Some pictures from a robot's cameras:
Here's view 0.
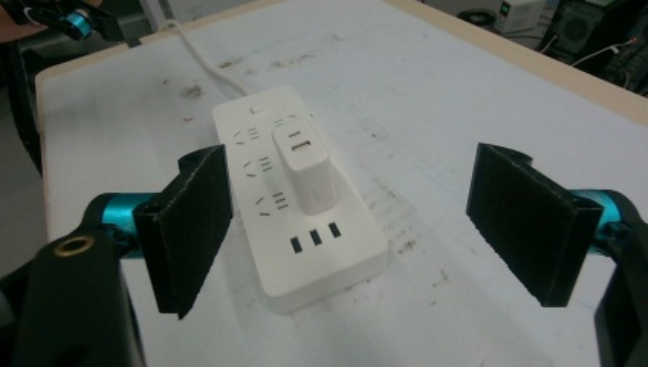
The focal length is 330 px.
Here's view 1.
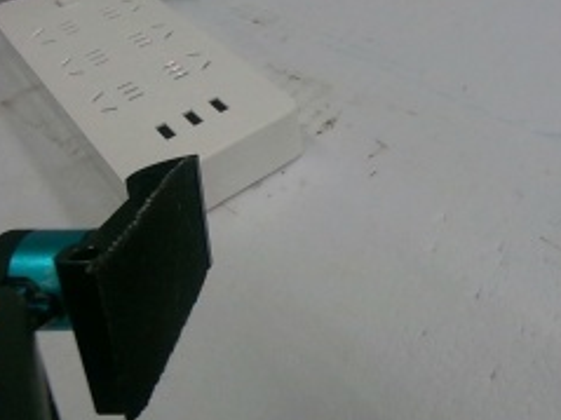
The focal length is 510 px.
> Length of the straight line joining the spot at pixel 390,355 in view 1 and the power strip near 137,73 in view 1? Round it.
around 0.19 meters
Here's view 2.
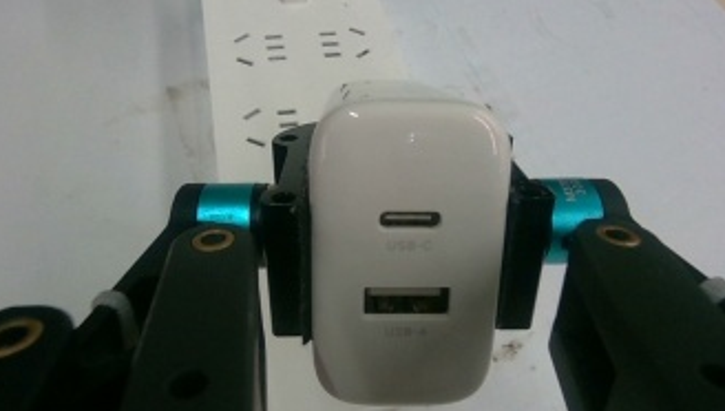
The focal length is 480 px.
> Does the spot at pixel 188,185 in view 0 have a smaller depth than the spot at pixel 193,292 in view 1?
yes
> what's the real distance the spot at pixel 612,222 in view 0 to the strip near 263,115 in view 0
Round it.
around 0.28 meters
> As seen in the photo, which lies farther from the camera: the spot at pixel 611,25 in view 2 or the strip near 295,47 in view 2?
the spot at pixel 611,25 in view 2
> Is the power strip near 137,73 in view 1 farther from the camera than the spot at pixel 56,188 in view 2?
yes
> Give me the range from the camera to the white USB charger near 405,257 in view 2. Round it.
around 0.09 meters
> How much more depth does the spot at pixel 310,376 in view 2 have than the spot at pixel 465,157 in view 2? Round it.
around 0.08 meters
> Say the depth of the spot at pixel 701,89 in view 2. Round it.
around 0.29 meters
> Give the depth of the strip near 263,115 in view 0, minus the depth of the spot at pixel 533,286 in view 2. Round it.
0.23 meters
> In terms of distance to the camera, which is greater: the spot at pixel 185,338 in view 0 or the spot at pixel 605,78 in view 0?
the spot at pixel 605,78 in view 0
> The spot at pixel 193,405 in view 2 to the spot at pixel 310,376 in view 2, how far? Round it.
around 0.12 meters
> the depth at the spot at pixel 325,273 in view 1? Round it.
around 0.21 meters
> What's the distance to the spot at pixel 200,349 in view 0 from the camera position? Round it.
around 0.21 meters
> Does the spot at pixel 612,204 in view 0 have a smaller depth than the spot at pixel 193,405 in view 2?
no
